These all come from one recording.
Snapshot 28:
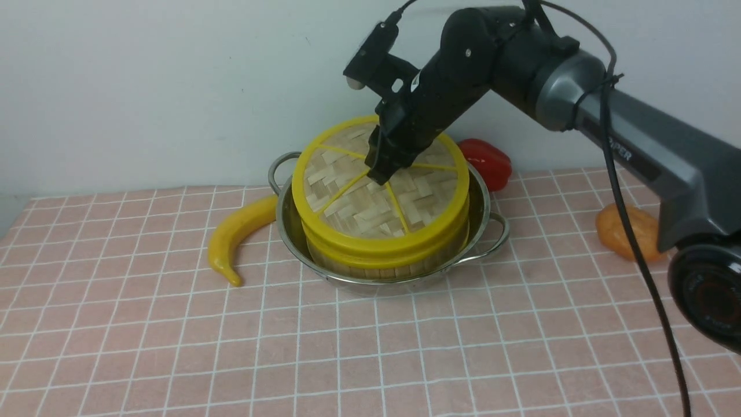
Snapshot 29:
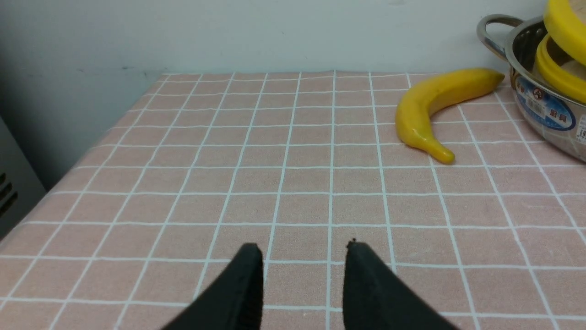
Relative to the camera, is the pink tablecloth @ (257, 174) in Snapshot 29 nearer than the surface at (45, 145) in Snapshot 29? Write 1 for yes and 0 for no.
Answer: 1
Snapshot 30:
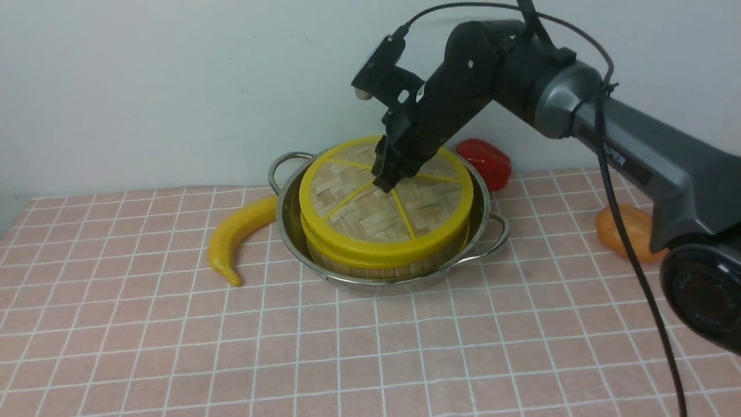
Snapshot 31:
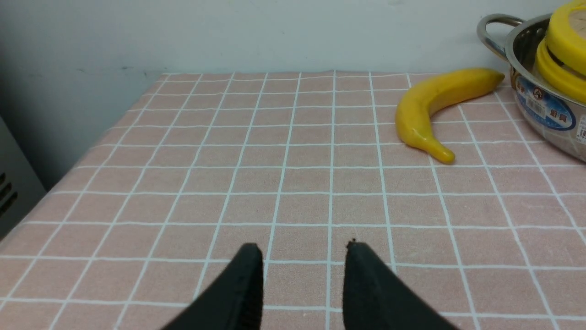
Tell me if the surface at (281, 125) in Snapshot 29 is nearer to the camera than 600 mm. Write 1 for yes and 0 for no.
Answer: 1
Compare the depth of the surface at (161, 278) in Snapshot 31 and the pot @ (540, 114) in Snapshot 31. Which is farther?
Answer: Looks like the pot @ (540, 114) in Snapshot 31.
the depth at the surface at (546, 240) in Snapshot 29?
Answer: Maybe 296 mm.
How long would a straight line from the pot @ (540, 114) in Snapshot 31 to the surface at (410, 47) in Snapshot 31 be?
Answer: About 199 mm.
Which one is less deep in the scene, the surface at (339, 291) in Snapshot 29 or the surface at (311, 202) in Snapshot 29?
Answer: Closer: the surface at (339, 291) in Snapshot 29
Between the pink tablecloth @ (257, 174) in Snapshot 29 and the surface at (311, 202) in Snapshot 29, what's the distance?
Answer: I'd say 64 mm.
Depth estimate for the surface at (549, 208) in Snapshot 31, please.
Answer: Close to 322 mm.
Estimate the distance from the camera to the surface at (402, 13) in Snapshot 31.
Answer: Approximately 493 mm.
